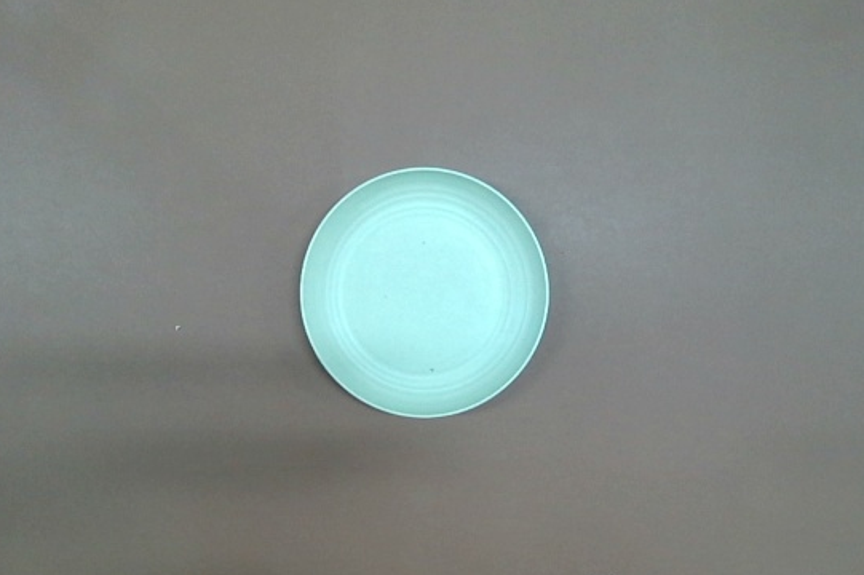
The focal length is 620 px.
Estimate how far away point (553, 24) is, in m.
0.550
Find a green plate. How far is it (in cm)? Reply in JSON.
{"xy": [422, 291], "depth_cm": 57.5}
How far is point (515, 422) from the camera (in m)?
0.597
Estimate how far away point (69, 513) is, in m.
0.598
